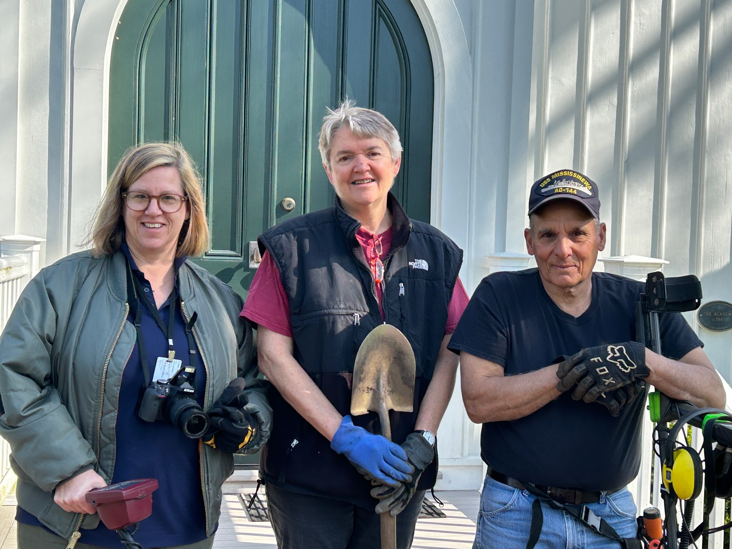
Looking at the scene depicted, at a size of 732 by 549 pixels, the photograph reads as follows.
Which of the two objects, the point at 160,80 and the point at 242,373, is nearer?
the point at 242,373

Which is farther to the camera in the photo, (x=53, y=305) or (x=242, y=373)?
(x=242, y=373)

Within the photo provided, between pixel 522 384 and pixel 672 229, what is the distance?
2.67 m

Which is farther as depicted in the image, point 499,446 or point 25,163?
point 25,163

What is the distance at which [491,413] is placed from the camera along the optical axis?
5.90ft

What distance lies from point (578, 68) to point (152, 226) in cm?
294

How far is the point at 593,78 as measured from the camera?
13.0 feet

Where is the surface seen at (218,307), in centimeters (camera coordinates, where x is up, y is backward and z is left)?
(-10, -206, 45)

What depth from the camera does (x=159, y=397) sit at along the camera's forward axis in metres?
1.76

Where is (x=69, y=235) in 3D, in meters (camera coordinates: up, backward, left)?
(0.22, -3.74, 1.64)

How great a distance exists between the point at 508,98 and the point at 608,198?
83cm

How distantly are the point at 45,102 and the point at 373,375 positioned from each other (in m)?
2.75

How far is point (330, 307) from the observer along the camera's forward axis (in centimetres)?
200

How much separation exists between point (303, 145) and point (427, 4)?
1105mm

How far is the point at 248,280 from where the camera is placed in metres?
3.98

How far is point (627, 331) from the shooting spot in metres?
1.84

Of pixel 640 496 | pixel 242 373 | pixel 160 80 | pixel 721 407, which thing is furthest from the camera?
pixel 160 80

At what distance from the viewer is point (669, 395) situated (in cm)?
172

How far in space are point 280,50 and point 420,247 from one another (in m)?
2.27

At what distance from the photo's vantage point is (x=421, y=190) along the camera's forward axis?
412 centimetres

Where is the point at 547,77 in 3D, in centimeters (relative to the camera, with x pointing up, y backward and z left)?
(115, -396, -107)

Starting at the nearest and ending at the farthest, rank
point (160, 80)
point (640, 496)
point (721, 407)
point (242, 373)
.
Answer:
point (721, 407), point (242, 373), point (640, 496), point (160, 80)

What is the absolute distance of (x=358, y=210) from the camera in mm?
2107
